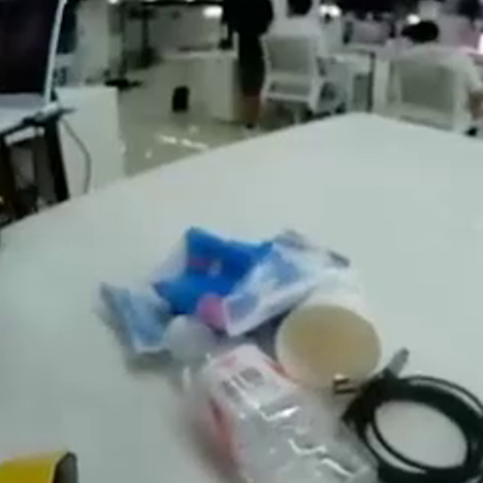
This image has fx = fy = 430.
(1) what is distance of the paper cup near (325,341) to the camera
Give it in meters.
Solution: I'd estimate 0.288 m.
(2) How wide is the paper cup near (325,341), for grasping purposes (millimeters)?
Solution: Around 69 mm across.
